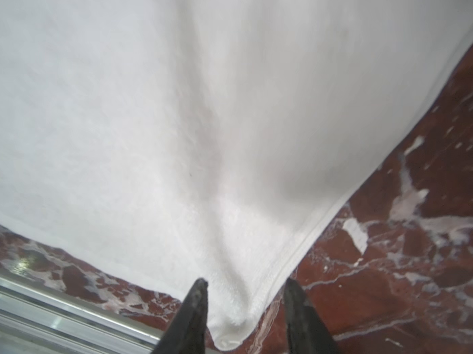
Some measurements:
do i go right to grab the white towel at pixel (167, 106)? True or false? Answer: False
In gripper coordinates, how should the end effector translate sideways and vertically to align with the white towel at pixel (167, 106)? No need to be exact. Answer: 4 cm left / 6 cm up
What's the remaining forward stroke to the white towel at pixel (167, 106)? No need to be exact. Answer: Approx. 6 cm
